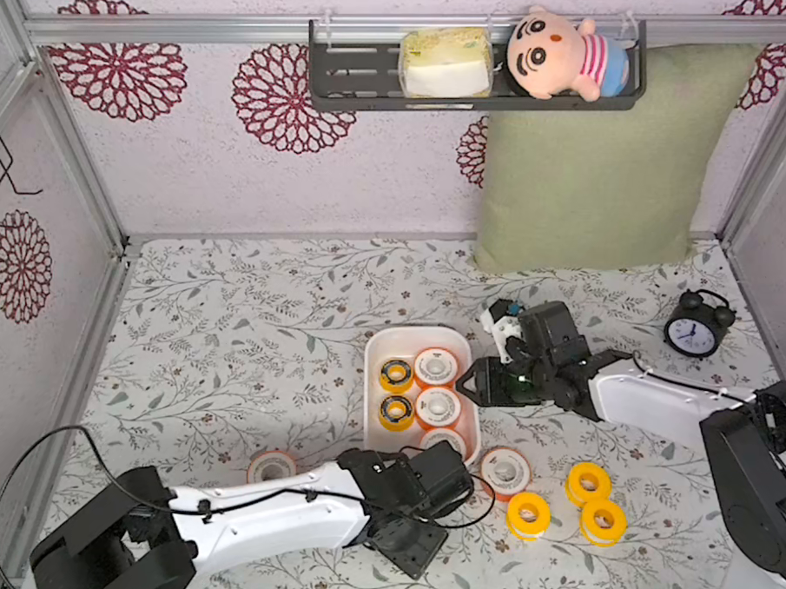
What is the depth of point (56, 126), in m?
1.050
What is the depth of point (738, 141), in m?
1.142
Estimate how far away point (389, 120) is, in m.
1.098
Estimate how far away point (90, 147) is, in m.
1.119
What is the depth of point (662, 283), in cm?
117.4
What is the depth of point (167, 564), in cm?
42.8
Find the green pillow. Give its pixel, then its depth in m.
(563, 188), 1.032 m
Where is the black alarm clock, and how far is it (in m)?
(700, 319), 1.018 m
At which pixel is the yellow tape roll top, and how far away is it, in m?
(586, 481), 0.917 m
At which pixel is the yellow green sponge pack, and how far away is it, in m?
(436, 62), 0.923 m
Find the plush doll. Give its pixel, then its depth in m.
(550, 55), 0.859 m
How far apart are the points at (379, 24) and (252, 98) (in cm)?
25.3
